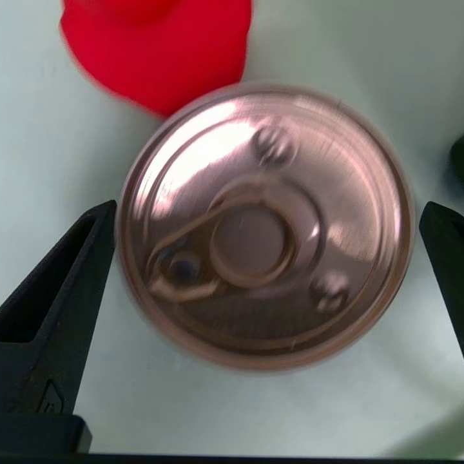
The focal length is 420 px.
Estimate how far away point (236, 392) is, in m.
0.143
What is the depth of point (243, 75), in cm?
11.7
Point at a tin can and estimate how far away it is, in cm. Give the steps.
Position in the image: (267, 211)
Endpoints: (238, 367), (293, 87)
Size in the image = sqrt((293 - 238)**2 + (367 - 87)**2) = 285 px
Actual size ~ 7.3 cm
Distance from the camera = focal length * actual size / size in the image = 420 * 7.3 / 285 = 10.8 cm
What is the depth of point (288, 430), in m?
0.148
